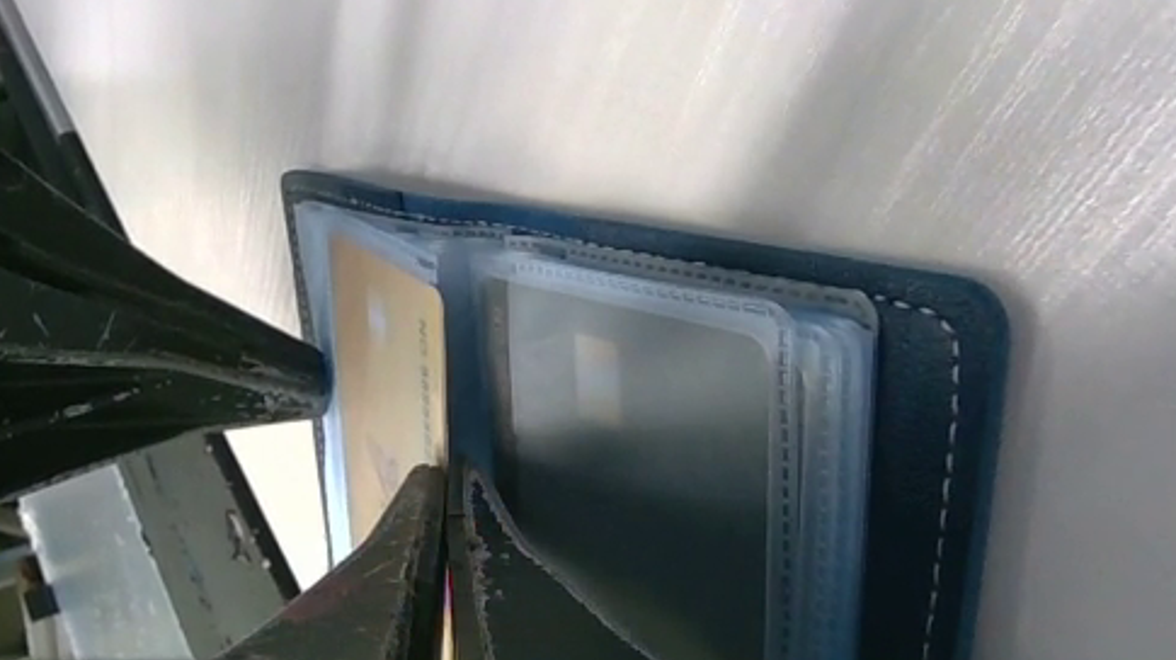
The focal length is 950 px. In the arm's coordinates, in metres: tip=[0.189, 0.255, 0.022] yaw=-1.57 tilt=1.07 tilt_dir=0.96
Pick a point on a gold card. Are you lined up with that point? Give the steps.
Gold card: at (389, 321)
Where the gripper would land, going straight down: (521, 462)
Gap right in the image ≈ -0.025 m
Gap up in the image ≈ 0.020 m
Image right, in the arm's axes = (cos(yaw), sin(yaw)) = (cos(-1.57), sin(-1.57)) = (0.001, -1.000)
Image up, in the arm's axes = (-sin(yaw), cos(yaw)) = (1.000, 0.001)
Move = gap right × image right + gap up × image up = -0.025 × (0.001, -1.000) + 0.020 × (1.000, 0.001) = (0.020, 0.025) m
Goal = tip + move = (0.189, 0.255) + (0.020, 0.025) = (0.209, 0.280) m
Distance to move = √(0.020² + 0.025²) = 0.032 m
Lined up (within 0.02 m)? 0.032 ≥ 0.02, so no
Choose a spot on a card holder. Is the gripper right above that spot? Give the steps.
Card holder: at (874, 600)
Where the gripper would land, going straight down: (521, 462)
Gap right in the image ≈ 0.066 m
Gap up in the image ≈ 0.012 m, after correcting for the viewing angle (in raw pixels, the point is below the landing spot)
Image right, in the arm's axes = (cos(yaw), sin(yaw)) = (cos(-1.57), sin(-1.57)) = (0.001, -1.000)
Image up, in the arm's axes = (-sin(yaw), cos(yaw)) = (1.000, 0.001)
Move = gap right × image right + gap up × image up = 0.066 × (0.001, -1.000) + 0.012 × (1.000, 0.001) = (0.012, -0.066) m
Goal = tip + move = (0.189, 0.255) + (0.012, -0.066) = (0.201, 0.189) m
Distance to move = √(0.012² + (-0.066)²) = 0.067 m
Lined up (within 0.02 m)? 0.067 ≥ 0.02, so no
